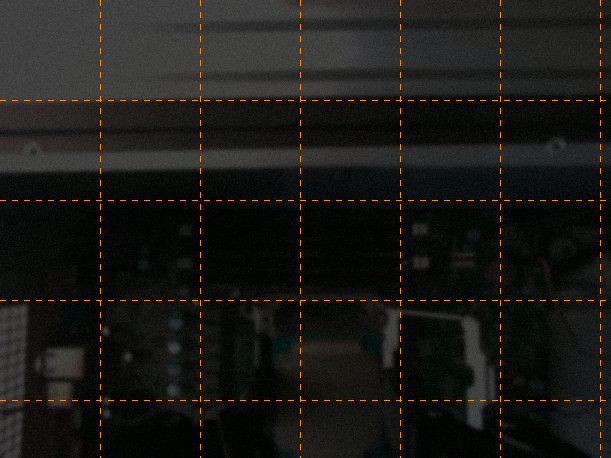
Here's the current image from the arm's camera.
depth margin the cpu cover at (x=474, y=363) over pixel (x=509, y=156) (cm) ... 9
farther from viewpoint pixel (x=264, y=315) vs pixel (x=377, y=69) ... pixel (x=377, y=69)
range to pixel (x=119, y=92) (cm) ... 27
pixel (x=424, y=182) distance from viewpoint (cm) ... 17
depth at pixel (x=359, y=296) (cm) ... 24
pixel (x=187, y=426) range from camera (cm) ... 10
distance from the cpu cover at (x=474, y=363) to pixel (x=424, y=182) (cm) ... 9
